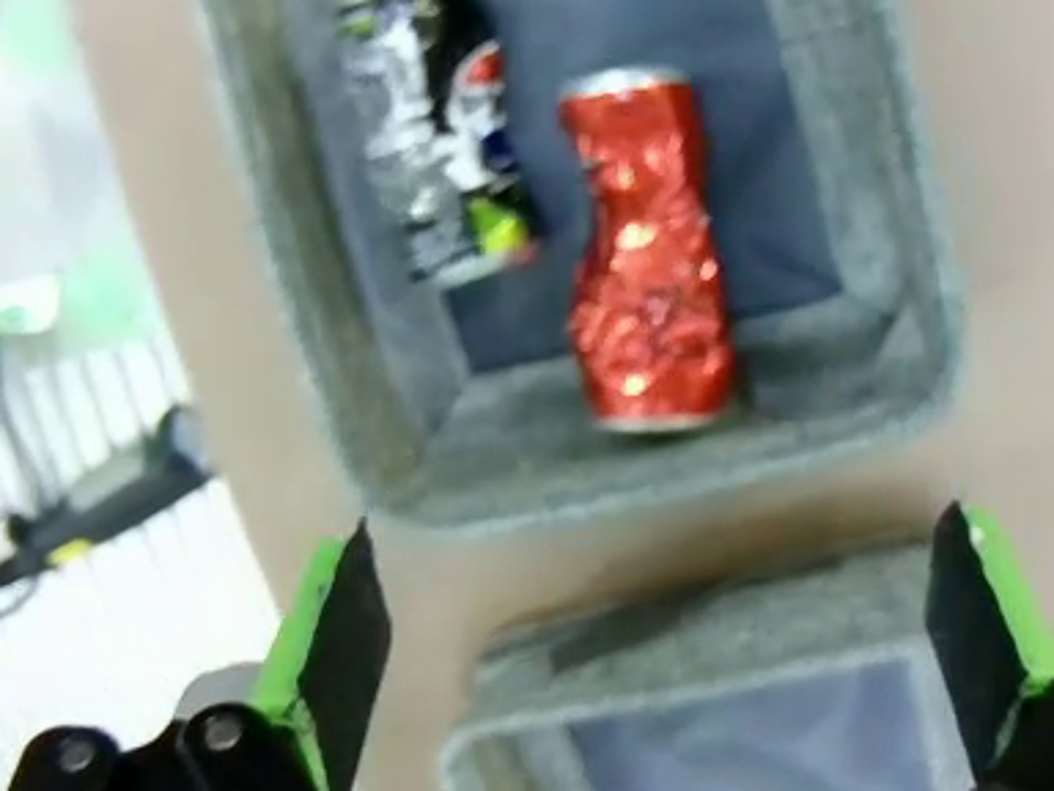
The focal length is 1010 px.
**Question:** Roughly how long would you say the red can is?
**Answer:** 0.125m

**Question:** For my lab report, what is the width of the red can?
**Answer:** 0.044m

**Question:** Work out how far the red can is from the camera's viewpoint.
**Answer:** 0.352m

